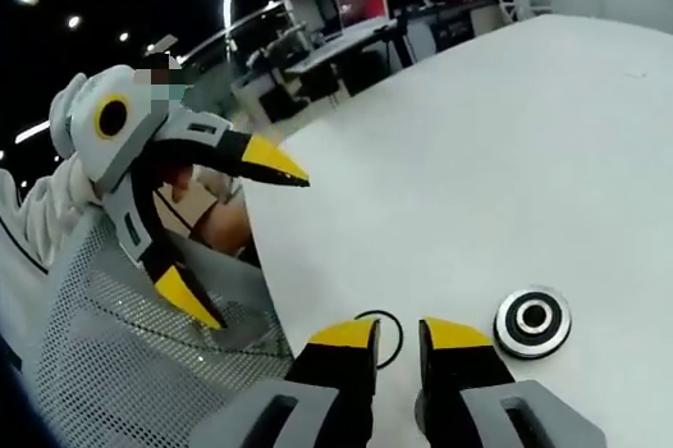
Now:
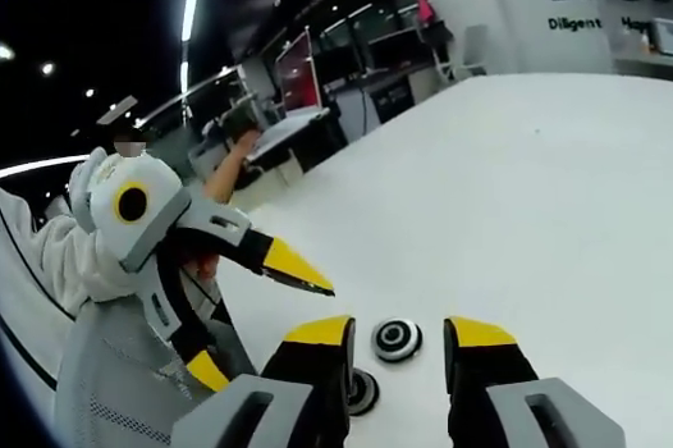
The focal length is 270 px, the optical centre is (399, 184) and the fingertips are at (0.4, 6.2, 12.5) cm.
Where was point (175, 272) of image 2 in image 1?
[149, 191]
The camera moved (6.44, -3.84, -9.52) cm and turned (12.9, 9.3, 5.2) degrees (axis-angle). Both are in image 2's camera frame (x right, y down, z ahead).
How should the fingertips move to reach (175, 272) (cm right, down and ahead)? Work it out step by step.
In image 1: (149, 191)
Lens distortion: too large to triangulate
Depth by eye: about 13.6 cm
Right of the camera: about -16.0 cm
Down from the camera: about 6.2 cm
From the fingertips = (right, down, depth) - fingertips = (-16.0, 6.2, 13.6) - (0.4, 6.2, 12.5) = (-16.4, 0.0, 1.1) cm
Between the fingers? no
